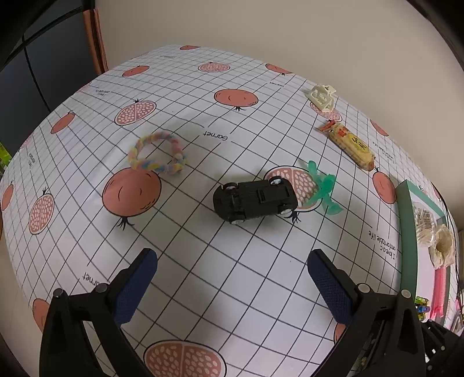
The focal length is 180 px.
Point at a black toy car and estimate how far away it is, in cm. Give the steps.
Pixel: (237, 203)
Opposite edges: (251, 181), (258, 217)
Size in pixels = √((258 − 251)² + (217 − 181)²) = 37 px
Real size ≈ 3.3 cm
Distance from the camera = focal length × real size / size in pixels = 180 × 3.3 / 37 = 16.1 cm
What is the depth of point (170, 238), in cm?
15.3
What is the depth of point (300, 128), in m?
0.242
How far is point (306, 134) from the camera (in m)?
0.236
